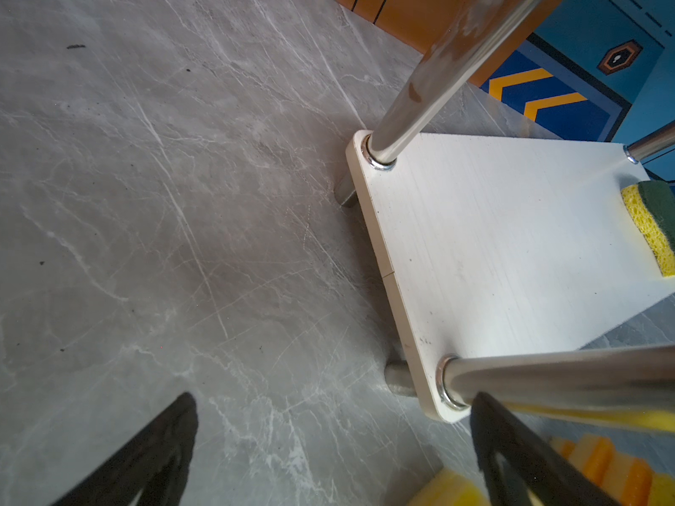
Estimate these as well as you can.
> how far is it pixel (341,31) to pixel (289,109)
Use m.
0.154 m.
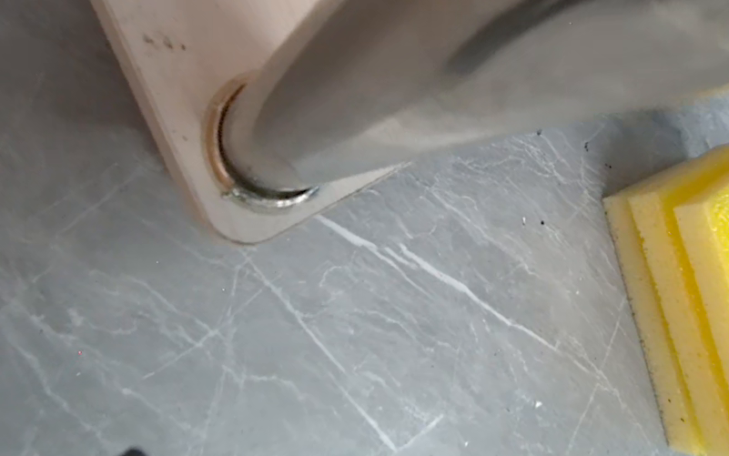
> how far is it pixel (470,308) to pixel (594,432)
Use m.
0.084 m.
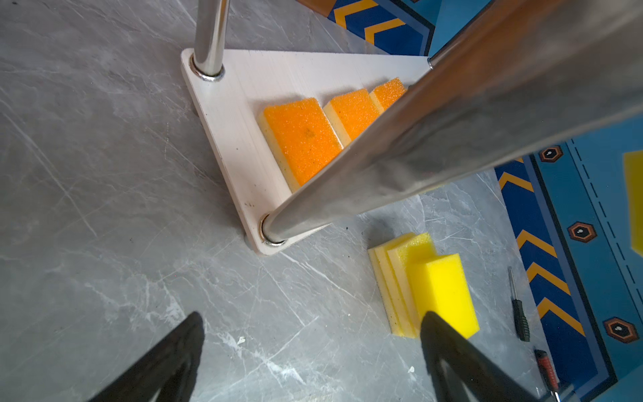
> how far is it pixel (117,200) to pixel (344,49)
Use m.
0.443 m.
